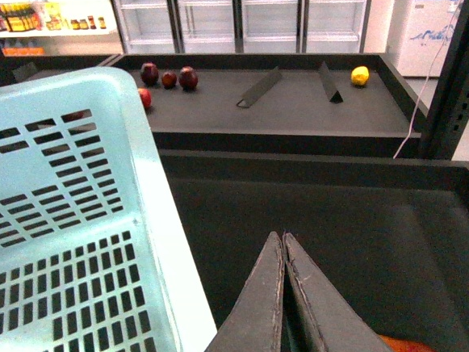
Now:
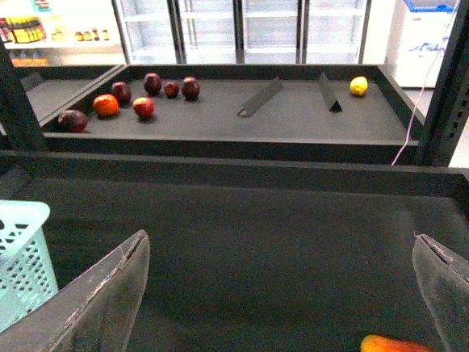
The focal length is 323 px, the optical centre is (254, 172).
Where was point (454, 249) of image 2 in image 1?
[457, 245]
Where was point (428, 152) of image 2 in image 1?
[431, 144]
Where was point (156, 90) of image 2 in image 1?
[153, 80]
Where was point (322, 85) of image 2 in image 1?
[323, 74]
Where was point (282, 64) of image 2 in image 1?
[282, 54]
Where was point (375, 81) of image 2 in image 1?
[377, 70]
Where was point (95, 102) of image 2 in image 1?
hidden
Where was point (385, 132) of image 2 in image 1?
[387, 123]
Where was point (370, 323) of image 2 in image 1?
[371, 322]
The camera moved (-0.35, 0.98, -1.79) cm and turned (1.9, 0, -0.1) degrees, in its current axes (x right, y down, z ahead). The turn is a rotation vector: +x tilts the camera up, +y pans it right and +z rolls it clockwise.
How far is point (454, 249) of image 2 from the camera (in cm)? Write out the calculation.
Match in image 1: (457, 245)
Lens distortion: small
Corrected for the turn = (457, 245) rotated by (-1.9, 0, 0.1) degrees = (459, 257)
Disparity in y = 257 - 249 = 8 px, too small to triangulate
Depth ≈ 64.4 cm
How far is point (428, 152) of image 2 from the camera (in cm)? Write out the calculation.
Match in image 1: (431, 144)
Lens distortion: small
Corrected for the turn = (431, 144) rotated by (-1.9, 0, 0.1) degrees = (431, 155)
Disparity in x = 431 - 428 = 3 px, too small to triangulate
Depth ≈ 80.0 cm
